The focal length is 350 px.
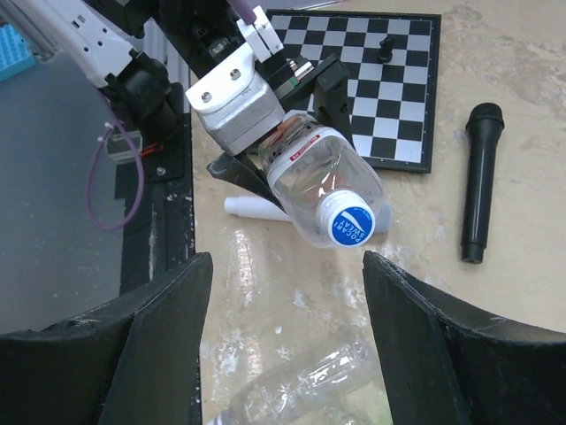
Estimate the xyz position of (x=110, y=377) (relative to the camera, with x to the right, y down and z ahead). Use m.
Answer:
(-0.034, 0.030, 0.065)

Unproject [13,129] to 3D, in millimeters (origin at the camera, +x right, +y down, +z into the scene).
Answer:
(-512, -163, 637)

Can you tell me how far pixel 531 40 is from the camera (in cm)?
57.5

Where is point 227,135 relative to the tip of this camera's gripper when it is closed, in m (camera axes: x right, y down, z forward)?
(-0.033, -0.063, 0.041)

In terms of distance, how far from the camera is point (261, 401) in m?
0.42

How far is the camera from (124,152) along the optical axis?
582mm

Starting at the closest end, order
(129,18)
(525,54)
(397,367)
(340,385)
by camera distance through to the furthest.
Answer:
(397,367), (129,18), (340,385), (525,54)

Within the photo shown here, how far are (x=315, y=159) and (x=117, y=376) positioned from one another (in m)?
0.19

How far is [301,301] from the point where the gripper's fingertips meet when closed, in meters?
0.33

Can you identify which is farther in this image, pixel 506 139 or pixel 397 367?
pixel 506 139

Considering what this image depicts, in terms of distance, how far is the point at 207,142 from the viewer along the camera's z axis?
578mm

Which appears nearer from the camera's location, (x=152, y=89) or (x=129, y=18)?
(x=129, y=18)

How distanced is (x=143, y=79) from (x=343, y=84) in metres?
0.34

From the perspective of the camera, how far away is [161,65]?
0.49 metres

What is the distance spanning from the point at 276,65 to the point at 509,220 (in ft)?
1.39

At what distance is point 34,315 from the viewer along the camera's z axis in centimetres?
49.4

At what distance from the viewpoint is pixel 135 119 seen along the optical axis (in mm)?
494

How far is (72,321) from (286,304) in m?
0.40

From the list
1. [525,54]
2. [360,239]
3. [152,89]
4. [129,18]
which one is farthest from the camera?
[525,54]

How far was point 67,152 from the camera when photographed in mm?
600

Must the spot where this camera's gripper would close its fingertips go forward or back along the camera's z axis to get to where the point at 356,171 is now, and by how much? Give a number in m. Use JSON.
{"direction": "forward", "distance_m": 0.092}

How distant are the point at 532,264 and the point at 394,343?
0.44 metres

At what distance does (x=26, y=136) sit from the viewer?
2.056 feet

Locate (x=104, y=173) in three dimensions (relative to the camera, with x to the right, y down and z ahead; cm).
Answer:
(-30.8, -7.4, 57.5)

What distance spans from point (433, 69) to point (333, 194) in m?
0.45

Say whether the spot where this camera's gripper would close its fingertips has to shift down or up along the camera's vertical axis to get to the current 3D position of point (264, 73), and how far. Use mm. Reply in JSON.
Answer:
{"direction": "up", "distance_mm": 95}

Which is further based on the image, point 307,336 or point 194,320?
point 307,336
